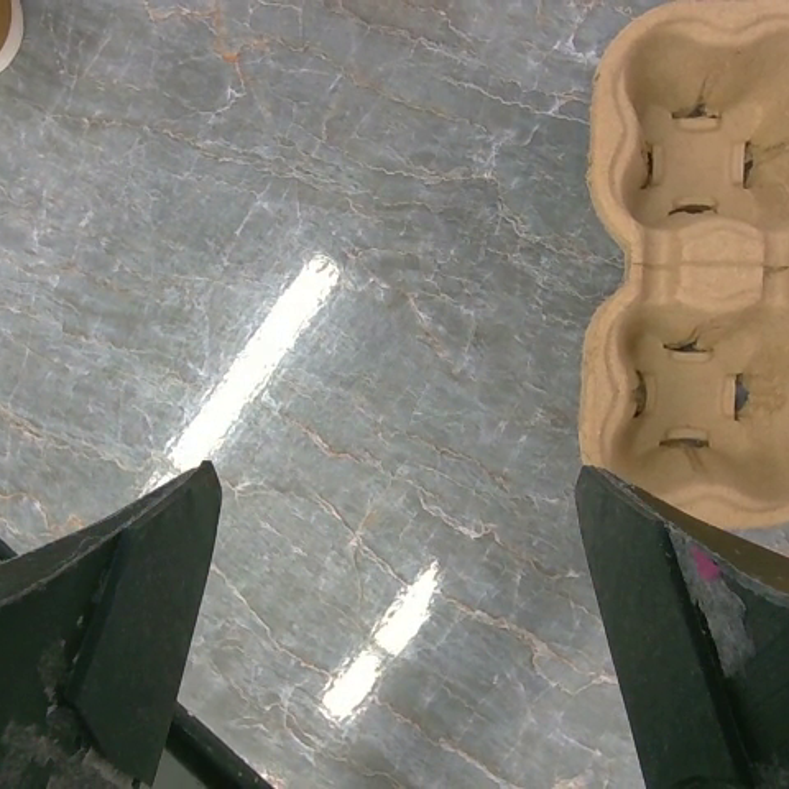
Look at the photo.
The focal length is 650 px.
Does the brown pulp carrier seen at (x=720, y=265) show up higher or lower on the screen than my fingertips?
higher

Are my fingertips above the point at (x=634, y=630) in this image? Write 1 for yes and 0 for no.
1

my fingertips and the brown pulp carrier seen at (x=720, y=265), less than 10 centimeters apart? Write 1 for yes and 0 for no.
0

